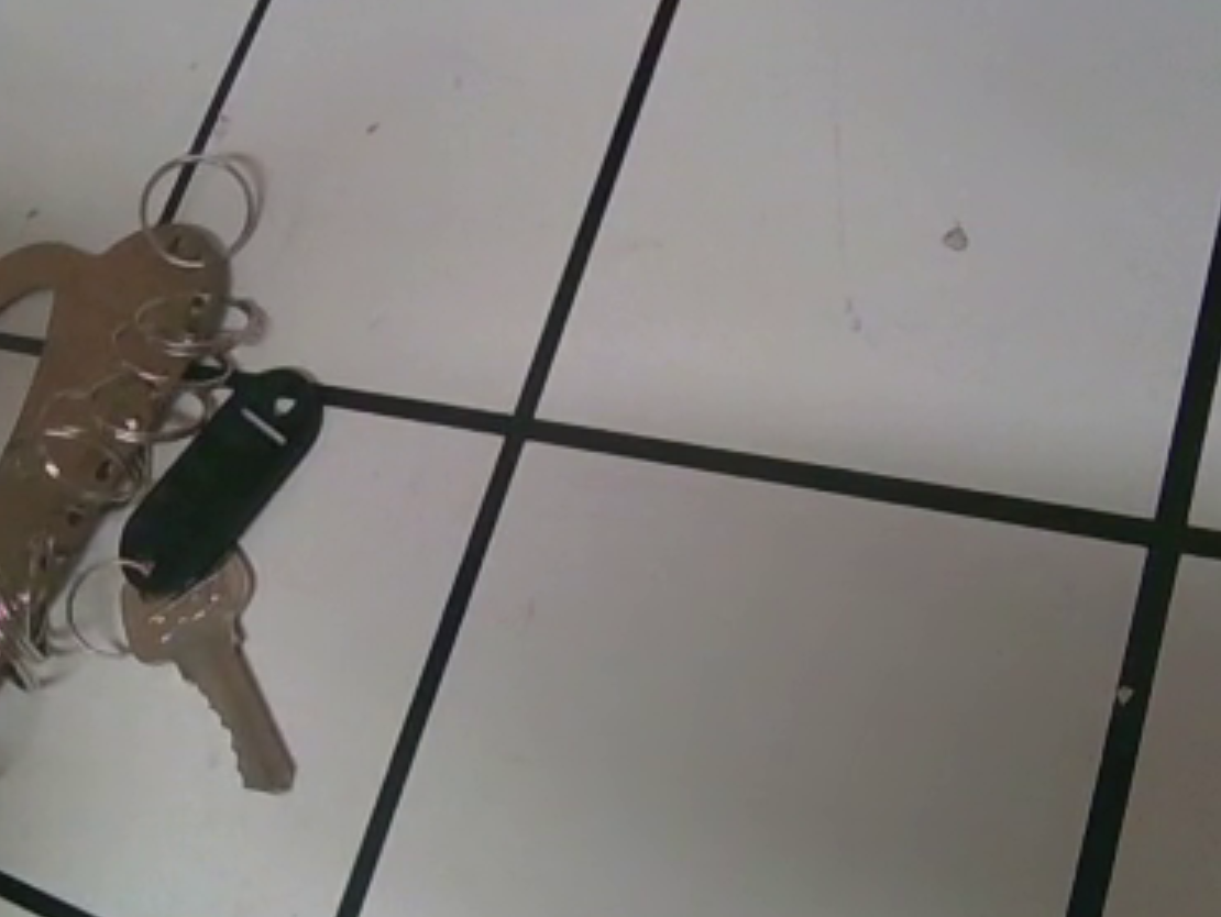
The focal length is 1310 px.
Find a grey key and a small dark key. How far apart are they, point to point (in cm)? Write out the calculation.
Grey key: at (186, 631), depth ~ 23.2 cm
Small dark key: at (259, 433), depth ~ 23.9 cm
Offset in the image plane ~ 3.7 cm
Depth offset = 23.9 - 23.2 = 0.7 cm
Total distance = sqrt(offset in the image plane**2 + depth offset**2) = sqrt(3.7**2 + 0.7**2) = 3.8 cm
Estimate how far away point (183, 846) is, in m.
0.216
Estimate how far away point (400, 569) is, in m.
0.218
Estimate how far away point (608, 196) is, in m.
0.229
